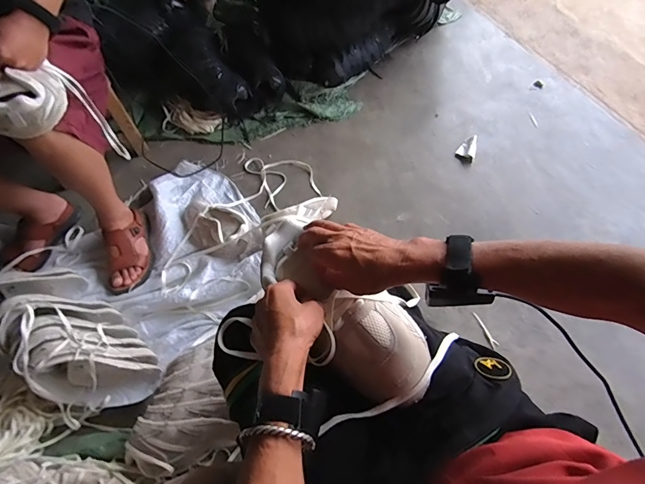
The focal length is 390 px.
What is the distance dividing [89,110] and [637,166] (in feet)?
5.710

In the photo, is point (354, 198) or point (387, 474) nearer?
point (387, 474)

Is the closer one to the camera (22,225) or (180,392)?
(180,392)

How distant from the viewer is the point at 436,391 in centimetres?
43.9

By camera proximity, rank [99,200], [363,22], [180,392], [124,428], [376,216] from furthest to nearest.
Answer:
1. [363,22]
2. [376,216]
3. [99,200]
4. [124,428]
5. [180,392]

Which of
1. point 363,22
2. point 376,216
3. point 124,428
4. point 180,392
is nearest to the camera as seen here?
point 180,392

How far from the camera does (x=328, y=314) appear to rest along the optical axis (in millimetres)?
464

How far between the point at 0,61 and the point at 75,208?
0.722 meters

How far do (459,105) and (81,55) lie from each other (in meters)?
1.328

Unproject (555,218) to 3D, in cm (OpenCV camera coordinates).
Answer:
(77.6, -8.0, 123.7)

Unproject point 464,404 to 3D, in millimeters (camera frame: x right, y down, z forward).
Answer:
(159, 181, 424)

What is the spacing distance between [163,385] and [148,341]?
10.35 inches

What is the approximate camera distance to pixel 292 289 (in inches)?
16.99

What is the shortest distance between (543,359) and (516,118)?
1.000 m

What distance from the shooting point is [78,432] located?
1.047 meters

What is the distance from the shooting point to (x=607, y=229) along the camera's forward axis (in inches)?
46.86

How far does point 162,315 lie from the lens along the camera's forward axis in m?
1.146

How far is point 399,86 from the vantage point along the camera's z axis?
1702 mm

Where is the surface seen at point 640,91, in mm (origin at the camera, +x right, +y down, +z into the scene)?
(1379, -654, 1584)

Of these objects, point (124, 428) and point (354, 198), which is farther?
point (354, 198)

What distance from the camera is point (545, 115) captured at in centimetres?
151.5

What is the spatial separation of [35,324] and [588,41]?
2.494 meters

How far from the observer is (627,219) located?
3.949ft
